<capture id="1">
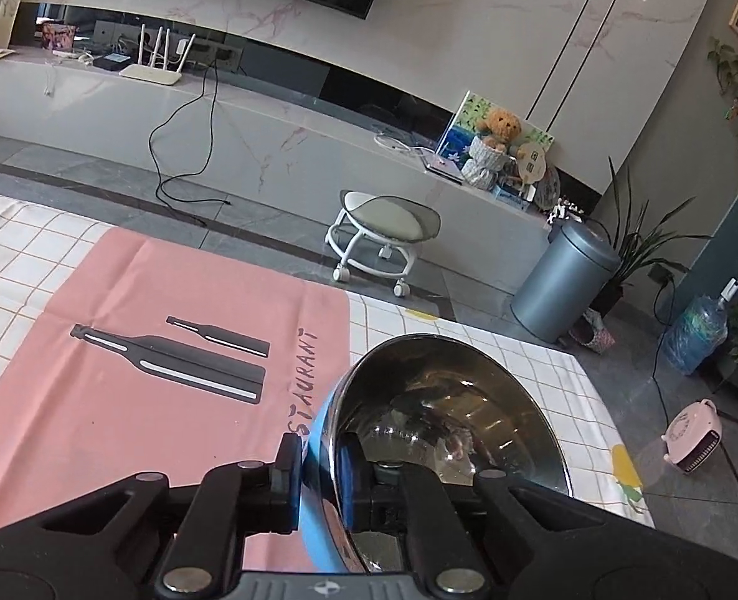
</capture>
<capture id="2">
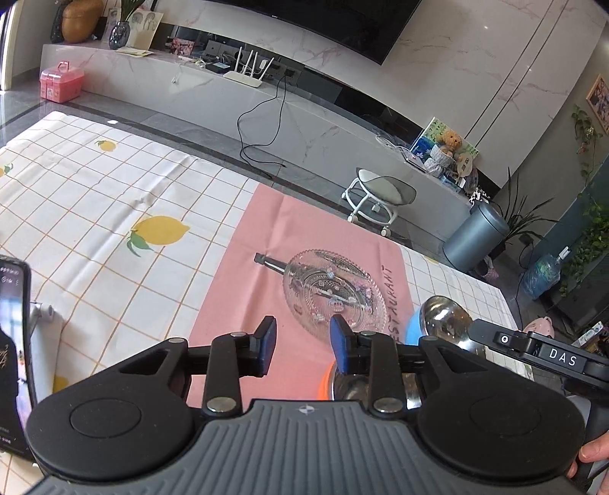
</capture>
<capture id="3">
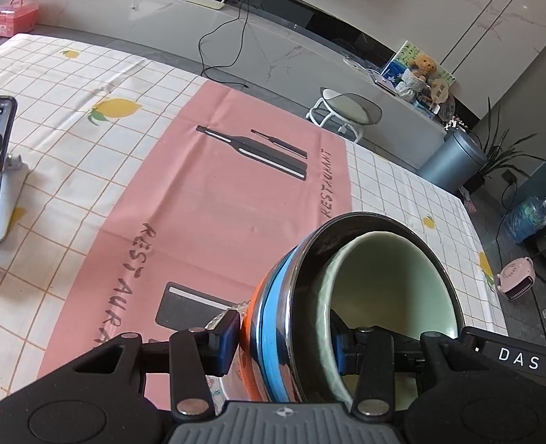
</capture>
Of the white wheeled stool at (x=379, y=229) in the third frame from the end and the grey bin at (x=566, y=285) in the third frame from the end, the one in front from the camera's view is the white wheeled stool.
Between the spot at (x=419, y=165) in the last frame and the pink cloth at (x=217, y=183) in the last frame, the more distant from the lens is the spot at (x=419, y=165) in the last frame.
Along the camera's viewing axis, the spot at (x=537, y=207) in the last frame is 1.71 m out.
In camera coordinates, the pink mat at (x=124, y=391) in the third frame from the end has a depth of 0.31 m.
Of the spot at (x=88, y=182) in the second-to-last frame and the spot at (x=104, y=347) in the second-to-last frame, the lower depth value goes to the spot at (x=104, y=347) in the second-to-last frame.
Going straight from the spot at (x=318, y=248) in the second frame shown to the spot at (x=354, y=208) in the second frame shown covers 0.88 m.
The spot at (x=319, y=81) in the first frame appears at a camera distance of 1.47 m.
